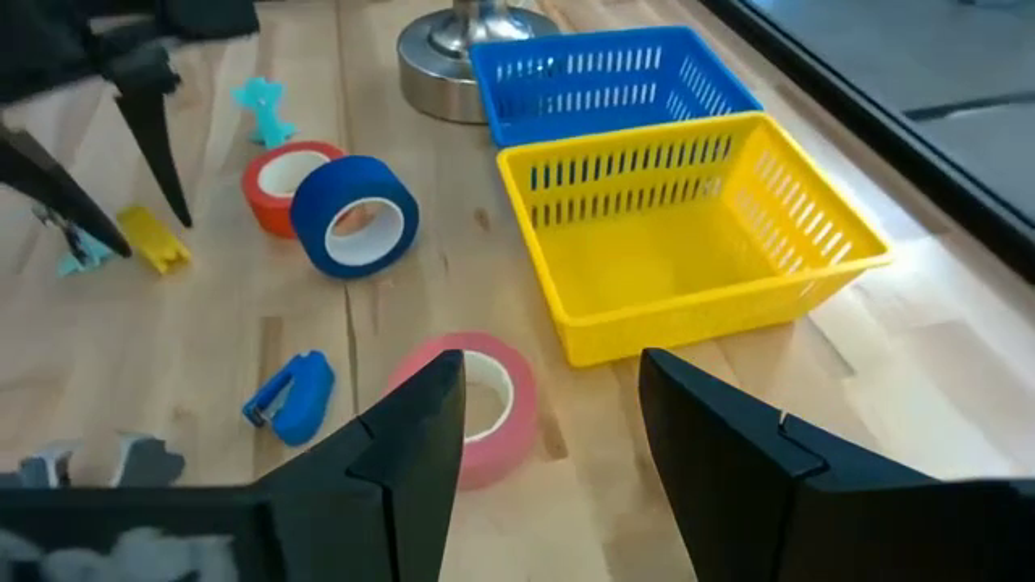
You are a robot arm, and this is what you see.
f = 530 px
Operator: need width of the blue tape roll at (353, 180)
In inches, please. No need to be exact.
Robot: Around 2 in, I'd say.
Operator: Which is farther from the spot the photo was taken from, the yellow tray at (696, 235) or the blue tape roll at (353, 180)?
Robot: The yellow tray is the more distant one.
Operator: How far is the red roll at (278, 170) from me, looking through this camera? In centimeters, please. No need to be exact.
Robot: 32 cm from the camera.
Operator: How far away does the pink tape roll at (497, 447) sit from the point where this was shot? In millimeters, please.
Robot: Roughly 203 mm from the viewpoint.
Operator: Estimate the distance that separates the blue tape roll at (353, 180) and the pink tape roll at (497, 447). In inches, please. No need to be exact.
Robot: Looks like 6 in.
